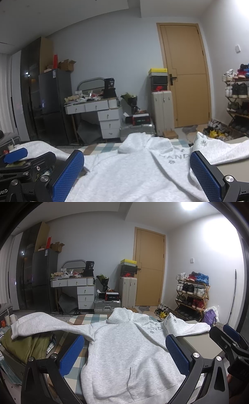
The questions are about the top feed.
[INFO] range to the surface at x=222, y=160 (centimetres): 30.4
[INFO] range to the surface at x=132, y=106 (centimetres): 205.6
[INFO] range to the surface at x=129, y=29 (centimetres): 210.5
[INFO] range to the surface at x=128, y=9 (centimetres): 204.3
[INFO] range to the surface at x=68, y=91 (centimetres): 225.3
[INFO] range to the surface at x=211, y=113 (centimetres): 199.0
